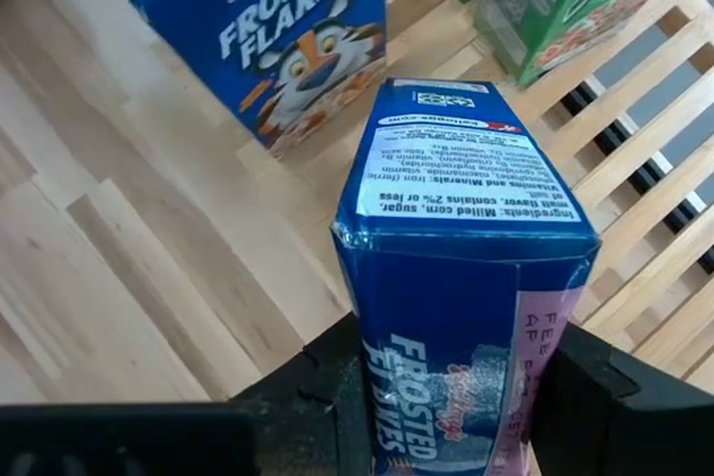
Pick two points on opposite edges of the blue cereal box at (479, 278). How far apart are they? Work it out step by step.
True span ~ 3.9 cm
Edge pixels: (346, 276), (586, 280)
Span in the image = sqrt((586 - 346)**2 + (280 - 276)**2) = 240 px
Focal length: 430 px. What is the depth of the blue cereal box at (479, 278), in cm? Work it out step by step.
Distance = focal length * true span / span in the image = 430 * 3.9 / 240 = 7.0 cm
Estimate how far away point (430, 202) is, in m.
0.07
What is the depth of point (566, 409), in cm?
7.2
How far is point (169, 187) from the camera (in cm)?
37.4
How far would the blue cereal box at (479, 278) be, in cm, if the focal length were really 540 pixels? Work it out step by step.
Distance = focal length * true span / span in the image = 540 * 3.9 / 240 = 8.8 cm
